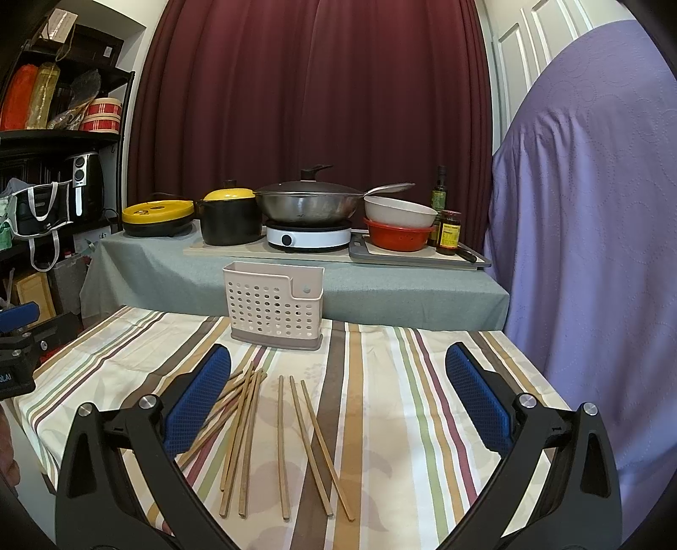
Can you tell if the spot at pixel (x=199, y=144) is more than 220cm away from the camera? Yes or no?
No.
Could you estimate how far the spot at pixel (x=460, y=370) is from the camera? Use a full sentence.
The distance from the camera to the spot at pixel (x=460, y=370) is 9.8cm.
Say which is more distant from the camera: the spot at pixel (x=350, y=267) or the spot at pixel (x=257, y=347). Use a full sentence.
Depth comparison of the spot at pixel (x=350, y=267) and the spot at pixel (x=257, y=347): the farther is the spot at pixel (x=350, y=267).
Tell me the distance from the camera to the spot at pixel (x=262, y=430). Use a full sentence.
From the viewpoint of this photo, the spot at pixel (x=262, y=430) is 28.6cm away.
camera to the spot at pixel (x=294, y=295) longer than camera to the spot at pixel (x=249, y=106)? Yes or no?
No.
